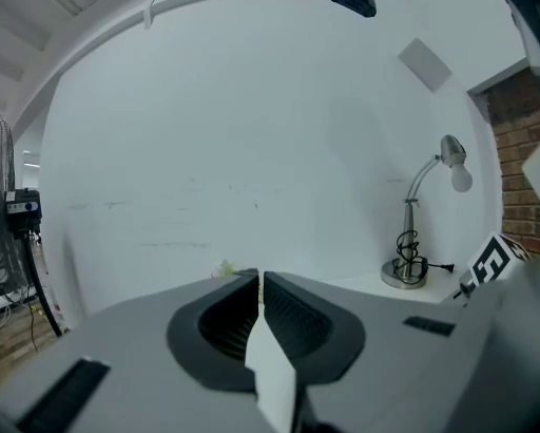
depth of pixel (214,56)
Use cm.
Approximately 38.8 cm.

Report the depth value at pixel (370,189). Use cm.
Somewhere near 45.4 cm.

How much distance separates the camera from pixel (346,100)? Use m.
Roughly 0.418 m.

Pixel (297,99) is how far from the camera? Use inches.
Around 16.4 in.

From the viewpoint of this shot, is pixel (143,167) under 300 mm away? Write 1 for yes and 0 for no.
0

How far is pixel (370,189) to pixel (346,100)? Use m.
The distance is about 0.302 m.

